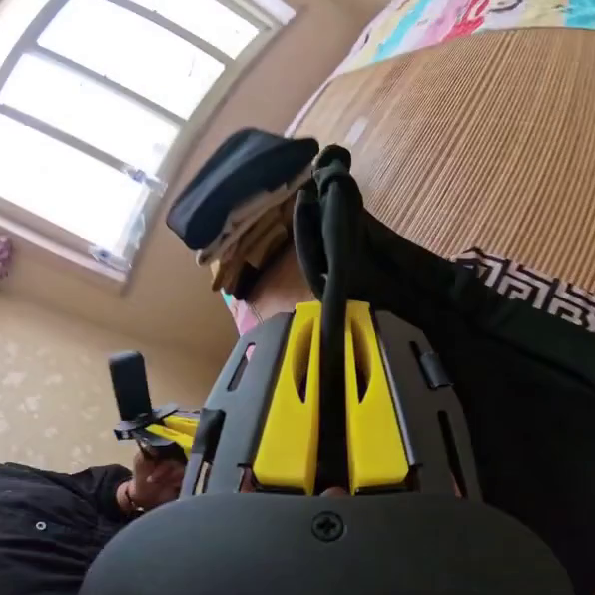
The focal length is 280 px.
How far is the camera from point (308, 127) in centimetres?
105.8

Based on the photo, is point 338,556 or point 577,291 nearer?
point 338,556

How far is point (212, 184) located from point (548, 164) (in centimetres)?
68.8

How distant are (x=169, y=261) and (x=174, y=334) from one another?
55.8cm

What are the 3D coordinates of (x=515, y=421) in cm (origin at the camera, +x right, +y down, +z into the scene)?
(21.6, 12.4, 20.7)

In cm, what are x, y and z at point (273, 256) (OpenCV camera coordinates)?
(-7.1, -11.7, 78.9)

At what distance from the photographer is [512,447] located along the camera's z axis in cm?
20.0

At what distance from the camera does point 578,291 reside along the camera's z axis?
213 millimetres

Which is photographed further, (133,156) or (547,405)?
(133,156)

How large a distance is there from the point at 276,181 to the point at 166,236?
137.2cm

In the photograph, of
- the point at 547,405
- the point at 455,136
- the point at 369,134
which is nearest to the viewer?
the point at 547,405

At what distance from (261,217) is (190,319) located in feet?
4.996

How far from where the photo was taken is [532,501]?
0.159 meters

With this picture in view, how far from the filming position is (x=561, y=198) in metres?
0.256

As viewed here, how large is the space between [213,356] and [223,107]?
6.025ft

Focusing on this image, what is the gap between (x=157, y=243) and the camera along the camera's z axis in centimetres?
175.6

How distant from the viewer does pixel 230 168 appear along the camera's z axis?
648 mm

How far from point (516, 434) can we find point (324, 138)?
38.69 inches

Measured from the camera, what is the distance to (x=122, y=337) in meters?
1.783

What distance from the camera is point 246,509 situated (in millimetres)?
46

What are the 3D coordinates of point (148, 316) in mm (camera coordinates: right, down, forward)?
(-1080, 129, 1875)

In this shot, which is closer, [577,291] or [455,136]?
[577,291]

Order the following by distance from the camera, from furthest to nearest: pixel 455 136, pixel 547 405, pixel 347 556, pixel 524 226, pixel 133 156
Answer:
pixel 133 156
pixel 455 136
pixel 524 226
pixel 547 405
pixel 347 556
